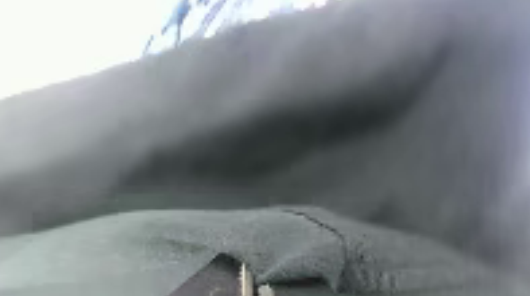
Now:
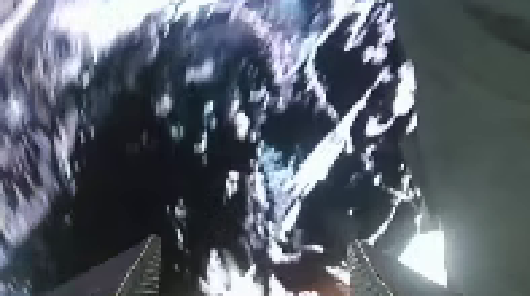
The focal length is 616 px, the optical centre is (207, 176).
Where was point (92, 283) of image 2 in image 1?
on the gripper
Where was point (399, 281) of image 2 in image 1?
on the gripper
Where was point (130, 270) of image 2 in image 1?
on the gripper
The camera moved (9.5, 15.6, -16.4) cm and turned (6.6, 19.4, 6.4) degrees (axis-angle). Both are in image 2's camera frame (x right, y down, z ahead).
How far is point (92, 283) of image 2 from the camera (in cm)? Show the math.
Match in image 1: it moves with the camera, so can't triangulate
Estimated depth ~ 14.0 cm
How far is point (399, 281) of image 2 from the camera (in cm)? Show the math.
Match in image 1: it moves with the camera, so can't triangulate
Estimated depth ~ 14.5 cm
